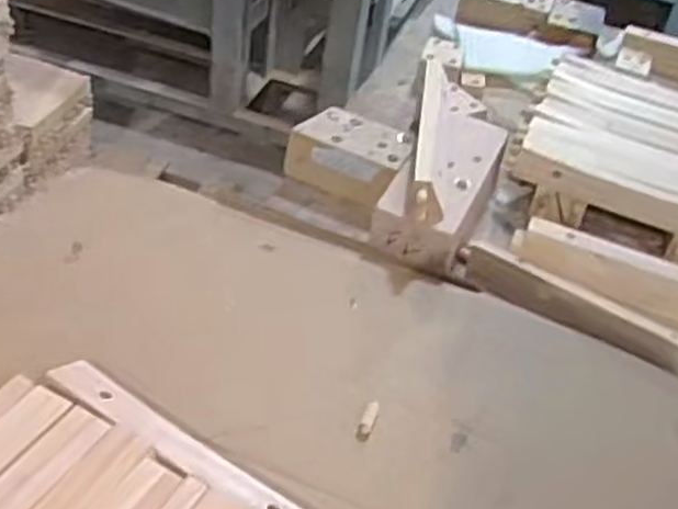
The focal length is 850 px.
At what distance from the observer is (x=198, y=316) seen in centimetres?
78.8

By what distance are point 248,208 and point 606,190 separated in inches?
15.07

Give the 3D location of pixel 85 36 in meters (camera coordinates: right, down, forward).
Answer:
(-0.797, -0.684, 2.611)

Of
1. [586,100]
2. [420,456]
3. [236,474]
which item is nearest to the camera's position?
[236,474]

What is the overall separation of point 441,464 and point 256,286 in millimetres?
252

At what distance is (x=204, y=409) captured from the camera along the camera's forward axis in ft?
2.324

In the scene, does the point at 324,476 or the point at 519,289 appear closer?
the point at 324,476

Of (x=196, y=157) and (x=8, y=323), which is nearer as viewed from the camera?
(x=8, y=323)

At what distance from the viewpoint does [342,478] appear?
654 mm

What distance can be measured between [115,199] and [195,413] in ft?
0.865

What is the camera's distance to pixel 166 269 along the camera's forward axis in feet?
2.679

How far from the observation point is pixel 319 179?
0.920 m

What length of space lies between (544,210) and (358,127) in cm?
22.8

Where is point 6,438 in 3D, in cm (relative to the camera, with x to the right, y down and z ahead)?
(-23.6, 13.0, 59.6)

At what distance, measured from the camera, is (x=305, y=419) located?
0.704 metres

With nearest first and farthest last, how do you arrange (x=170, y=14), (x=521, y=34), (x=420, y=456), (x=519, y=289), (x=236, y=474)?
1. (x=236, y=474)
2. (x=420, y=456)
3. (x=519, y=289)
4. (x=521, y=34)
5. (x=170, y=14)

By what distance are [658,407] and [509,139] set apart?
36.5cm

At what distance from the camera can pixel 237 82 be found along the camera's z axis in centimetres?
215.9

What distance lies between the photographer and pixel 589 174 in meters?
0.912

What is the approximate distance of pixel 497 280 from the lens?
856 mm

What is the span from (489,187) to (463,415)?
339 millimetres

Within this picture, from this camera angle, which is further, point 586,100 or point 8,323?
point 586,100

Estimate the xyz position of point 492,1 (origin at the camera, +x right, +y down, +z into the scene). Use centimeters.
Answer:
(23.4, -38.7, 129.3)
